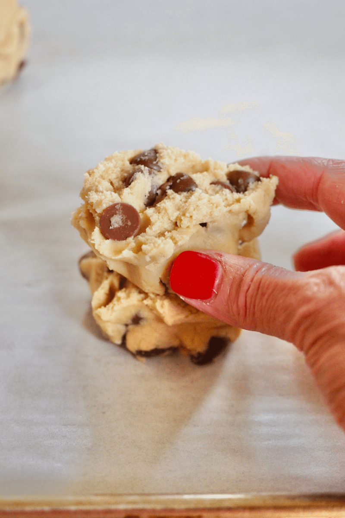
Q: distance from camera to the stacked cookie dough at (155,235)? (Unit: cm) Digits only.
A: 19
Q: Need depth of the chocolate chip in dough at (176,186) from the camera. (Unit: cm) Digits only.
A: 19
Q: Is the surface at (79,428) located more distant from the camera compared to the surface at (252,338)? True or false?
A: False
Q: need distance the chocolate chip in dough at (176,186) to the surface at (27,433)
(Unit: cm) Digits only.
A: 9
